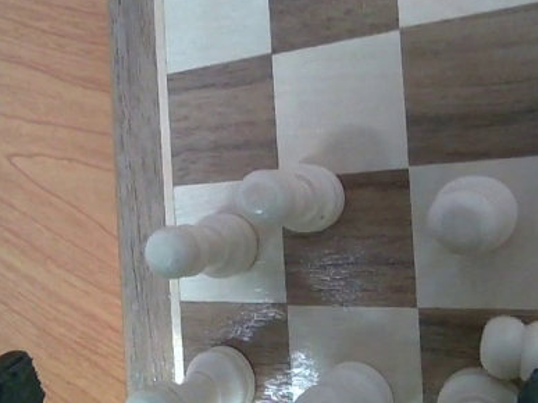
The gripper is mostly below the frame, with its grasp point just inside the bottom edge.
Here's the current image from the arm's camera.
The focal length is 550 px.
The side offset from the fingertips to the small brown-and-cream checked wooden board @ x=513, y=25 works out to 0.04 m right.
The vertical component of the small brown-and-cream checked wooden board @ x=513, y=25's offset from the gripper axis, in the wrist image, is 0.05 m up.
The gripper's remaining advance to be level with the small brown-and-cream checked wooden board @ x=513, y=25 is 0.04 m.
